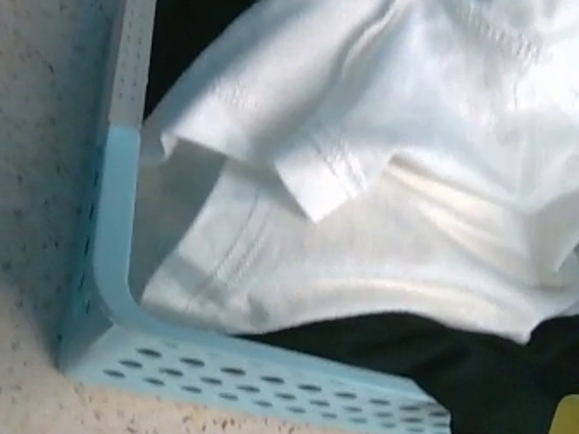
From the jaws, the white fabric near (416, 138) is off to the right as seen in the photo.
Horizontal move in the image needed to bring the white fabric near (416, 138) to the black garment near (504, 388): right.
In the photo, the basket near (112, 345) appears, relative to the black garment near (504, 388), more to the left.
